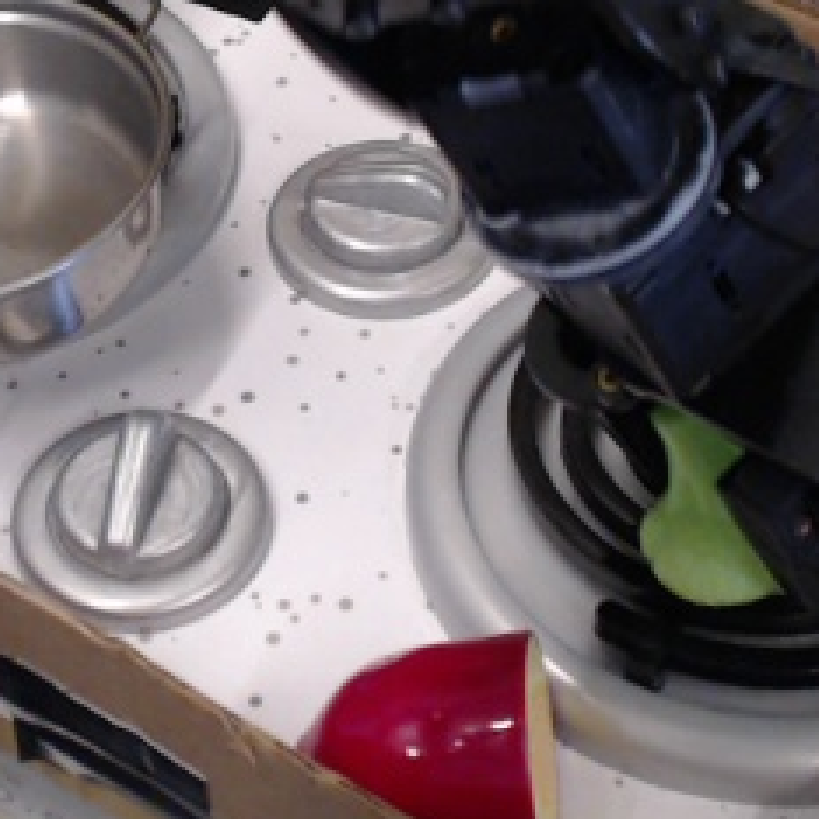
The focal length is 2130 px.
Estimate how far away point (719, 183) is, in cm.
31.9
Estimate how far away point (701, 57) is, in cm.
30.3
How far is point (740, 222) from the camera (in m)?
0.33
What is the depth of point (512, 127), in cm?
30.0
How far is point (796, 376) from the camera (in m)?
0.34
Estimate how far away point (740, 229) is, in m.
0.33
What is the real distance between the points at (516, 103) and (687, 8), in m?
0.03
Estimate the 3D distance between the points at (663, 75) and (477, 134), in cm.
2.7
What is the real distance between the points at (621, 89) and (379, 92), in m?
0.04
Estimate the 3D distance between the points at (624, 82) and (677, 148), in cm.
2.1
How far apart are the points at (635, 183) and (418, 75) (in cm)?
3.6
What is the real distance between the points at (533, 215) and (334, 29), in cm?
4.7
